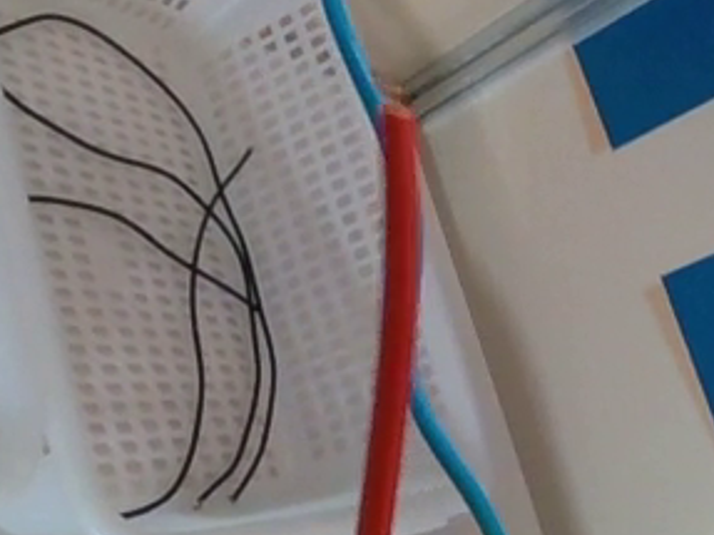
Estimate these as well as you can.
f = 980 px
**Question:** Estimate the distance between the camera and pixel (x=344, y=441).
A. 114 mm
B. 54 mm
C. 243 mm
D. 516 mm
**Answer:** D.

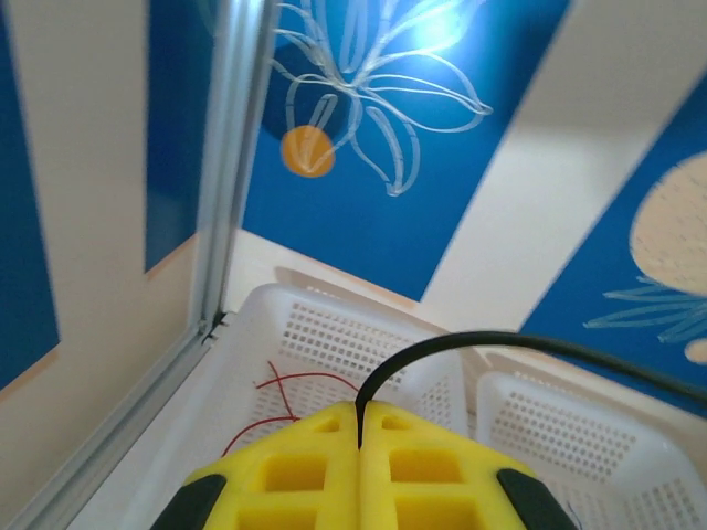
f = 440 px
**Question:** Estimate the distance between the camera and pixel (x=389, y=491).
A. 30 mm
B. 61 mm
**Answer:** B.

